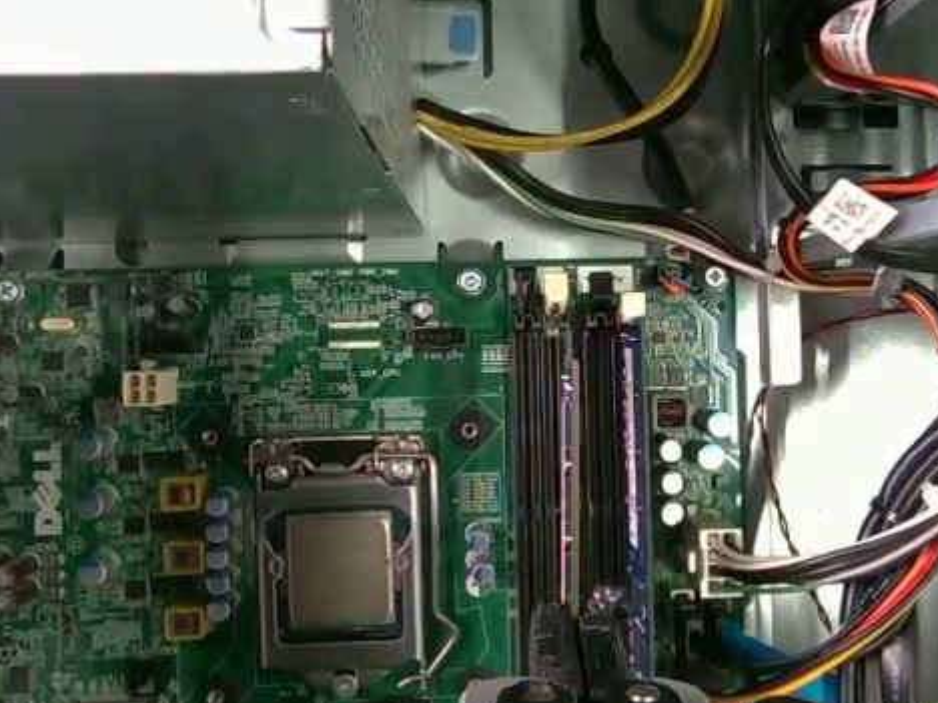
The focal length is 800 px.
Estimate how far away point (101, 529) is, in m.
0.227
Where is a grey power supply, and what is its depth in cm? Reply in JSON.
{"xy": [89, 37], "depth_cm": 9.1}
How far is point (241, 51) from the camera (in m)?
0.092
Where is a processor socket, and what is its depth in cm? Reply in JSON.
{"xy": [337, 565], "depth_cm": 22.5}
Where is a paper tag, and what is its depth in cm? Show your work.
Location: (854, 211)
Edge pixels: (823, 201), (876, 233)
Size in the image = sqrt((876 - 823)^2 + (233 - 201)^2) = 62 px
Actual size: about 1.3 cm
Depth = focal length * actual size / size in the image = 800 * 1.3 / 62 = 16.8 cm
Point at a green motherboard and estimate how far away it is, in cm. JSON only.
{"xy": [287, 337], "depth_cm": 23.1}
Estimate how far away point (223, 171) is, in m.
0.144
